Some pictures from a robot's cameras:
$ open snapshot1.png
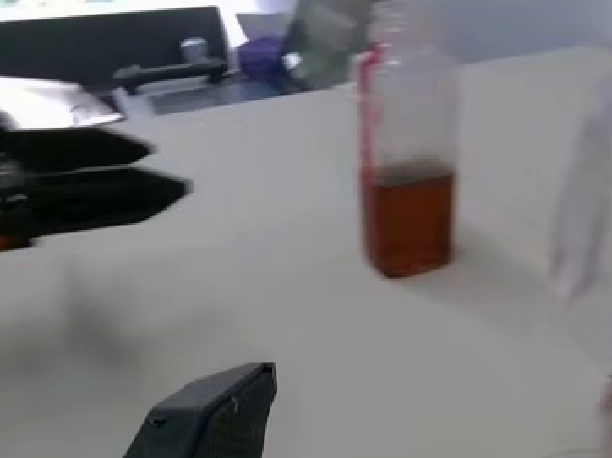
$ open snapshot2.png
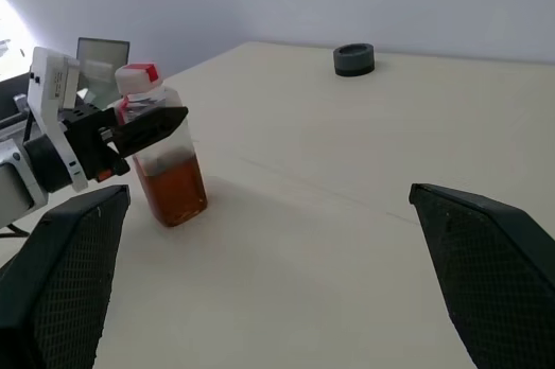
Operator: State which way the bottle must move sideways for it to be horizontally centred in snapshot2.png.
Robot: right
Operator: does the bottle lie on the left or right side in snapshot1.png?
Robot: right
